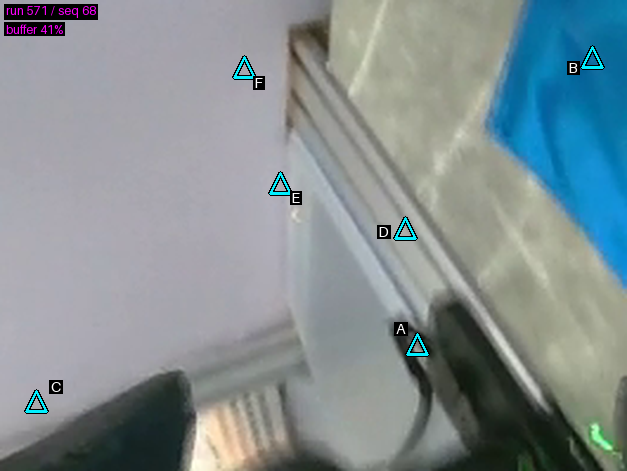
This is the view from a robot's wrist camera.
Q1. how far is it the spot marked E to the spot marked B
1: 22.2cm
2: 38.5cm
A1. 2

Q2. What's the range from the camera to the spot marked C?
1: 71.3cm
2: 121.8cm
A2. 1

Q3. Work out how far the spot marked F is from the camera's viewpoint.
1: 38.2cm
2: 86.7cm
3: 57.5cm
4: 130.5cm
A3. 3

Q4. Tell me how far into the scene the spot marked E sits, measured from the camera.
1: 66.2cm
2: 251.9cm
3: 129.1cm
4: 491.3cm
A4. 1

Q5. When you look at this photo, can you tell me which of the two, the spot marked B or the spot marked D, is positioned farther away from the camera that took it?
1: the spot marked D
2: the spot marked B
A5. 1

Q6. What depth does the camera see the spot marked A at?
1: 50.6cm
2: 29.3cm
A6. 1

